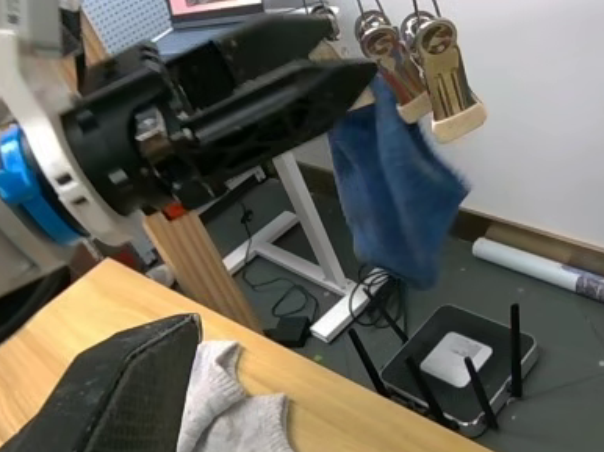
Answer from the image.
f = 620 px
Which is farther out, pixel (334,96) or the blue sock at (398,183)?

The blue sock at (398,183).

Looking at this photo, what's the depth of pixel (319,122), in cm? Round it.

22 cm.

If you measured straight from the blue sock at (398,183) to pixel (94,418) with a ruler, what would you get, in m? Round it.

0.22 m.

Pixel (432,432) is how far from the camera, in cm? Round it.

35 cm.

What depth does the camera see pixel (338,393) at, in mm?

397 mm.

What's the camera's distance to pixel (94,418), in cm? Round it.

7 cm.

